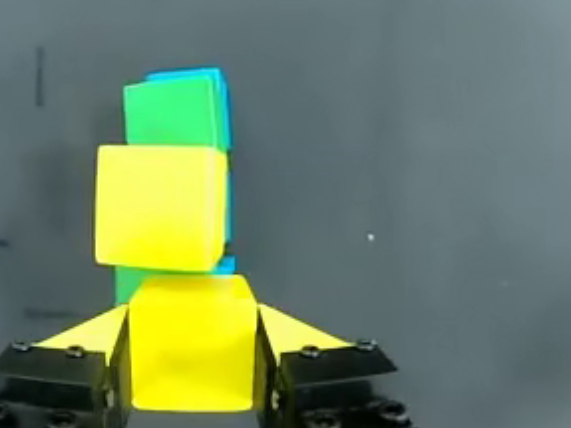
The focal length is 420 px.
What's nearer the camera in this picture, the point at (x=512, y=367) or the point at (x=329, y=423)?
The point at (x=329, y=423), by the look of it.
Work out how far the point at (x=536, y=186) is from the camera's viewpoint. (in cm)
Maybe 19.9 cm.
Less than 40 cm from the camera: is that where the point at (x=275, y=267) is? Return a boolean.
True
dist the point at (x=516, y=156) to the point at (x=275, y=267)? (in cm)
Approximately 13.8 cm.
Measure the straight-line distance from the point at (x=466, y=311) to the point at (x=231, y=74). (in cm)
About 16.6 cm apart.
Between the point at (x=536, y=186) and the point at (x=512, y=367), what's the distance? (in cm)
Roughly 10.0 cm in a straight line.
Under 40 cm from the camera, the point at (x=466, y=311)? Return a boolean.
True
